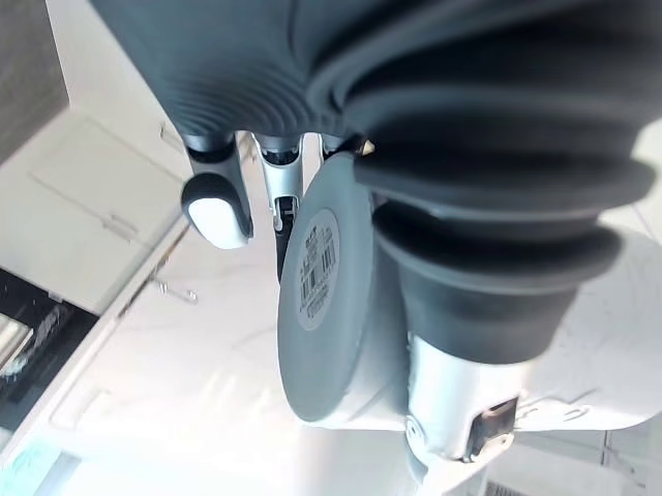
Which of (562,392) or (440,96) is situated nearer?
(440,96)

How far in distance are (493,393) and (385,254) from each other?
0.131 feet

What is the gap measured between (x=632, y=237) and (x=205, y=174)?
0.136 metres

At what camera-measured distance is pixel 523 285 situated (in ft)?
0.178

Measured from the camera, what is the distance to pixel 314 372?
0.090 metres

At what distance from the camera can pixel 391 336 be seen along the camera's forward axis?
0.074 metres

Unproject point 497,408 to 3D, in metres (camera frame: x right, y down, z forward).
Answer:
(0.037, 0.036, 0.075)

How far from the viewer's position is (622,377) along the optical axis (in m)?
0.091

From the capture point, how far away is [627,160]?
48 millimetres

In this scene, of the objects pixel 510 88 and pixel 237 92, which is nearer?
pixel 510 88

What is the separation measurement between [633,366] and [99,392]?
174.2 centimetres

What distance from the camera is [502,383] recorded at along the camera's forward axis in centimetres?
7.0

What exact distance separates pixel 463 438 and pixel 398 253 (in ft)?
0.170

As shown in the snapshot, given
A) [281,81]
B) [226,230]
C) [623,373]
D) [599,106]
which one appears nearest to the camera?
[599,106]

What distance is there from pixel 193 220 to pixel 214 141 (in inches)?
1.27

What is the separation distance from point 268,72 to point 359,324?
57mm

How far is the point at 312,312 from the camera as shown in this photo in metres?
0.096

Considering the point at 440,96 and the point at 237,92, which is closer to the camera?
the point at 440,96

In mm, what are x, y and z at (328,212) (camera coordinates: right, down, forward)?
(-3, -14, 96)

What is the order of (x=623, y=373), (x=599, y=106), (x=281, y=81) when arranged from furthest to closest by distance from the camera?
(x=623, y=373), (x=281, y=81), (x=599, y=106)

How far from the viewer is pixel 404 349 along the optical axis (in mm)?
76

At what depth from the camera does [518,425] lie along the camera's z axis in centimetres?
9.9

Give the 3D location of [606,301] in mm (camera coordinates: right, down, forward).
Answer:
(73, 12, 86)
